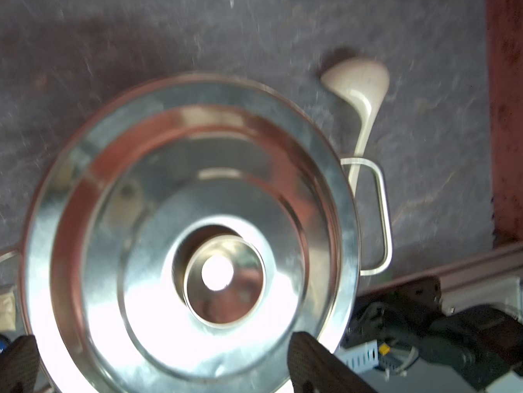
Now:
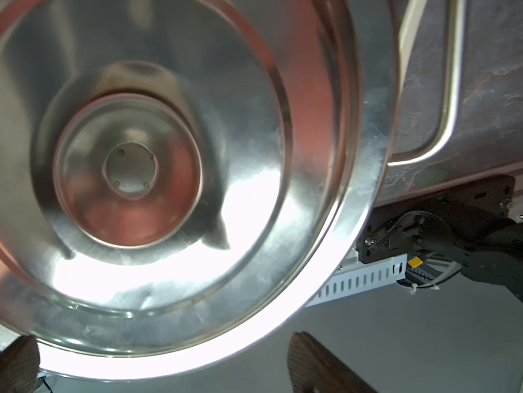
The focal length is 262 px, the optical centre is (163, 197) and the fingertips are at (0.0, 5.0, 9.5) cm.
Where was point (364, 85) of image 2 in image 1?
[341, 228]
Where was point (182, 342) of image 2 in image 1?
out of view
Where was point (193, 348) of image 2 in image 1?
out of view
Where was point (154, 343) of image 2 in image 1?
out of view
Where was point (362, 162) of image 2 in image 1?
[345, 271]
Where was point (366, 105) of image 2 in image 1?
[344, 239]
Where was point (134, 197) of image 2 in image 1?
[219, 291]
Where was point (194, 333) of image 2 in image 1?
out of view
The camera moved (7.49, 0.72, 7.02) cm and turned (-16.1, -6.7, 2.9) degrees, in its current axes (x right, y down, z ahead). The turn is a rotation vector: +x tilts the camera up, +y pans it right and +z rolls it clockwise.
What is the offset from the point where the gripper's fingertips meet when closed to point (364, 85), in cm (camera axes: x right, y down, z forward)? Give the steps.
Same point in image 1: (341, 228)
Lens distortion: small, but non-square pixels can throw off triangulation
Depth by eye ~ 12.8 cm
Right of the camera ~ 9.9 cm
Down from the camera ~ -5.1 cm
Offset = (right, down, depth) - fingertips = (9.9, -5.1, 12.8) - (0.0, 5.0, 9.5) = (9.9, -10.1, 3.3) cm
Would the fingertips close on that exact spot? no
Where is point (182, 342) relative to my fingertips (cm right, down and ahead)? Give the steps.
Same point in image 1: out of view, so can't triangulate
Depth by eye ~ 15.6 cm
Right of the camera ~ 1.1 cm
Down from the camera ~ 8.1 cm
Offset = (right, down, depth) - fingertips = (1.1, 8.1, 15.6) - (0.0, 5.0, 9.5) = (1.1, 3.1, 6.1) cm
Would the fingertips close on that exact spot? no
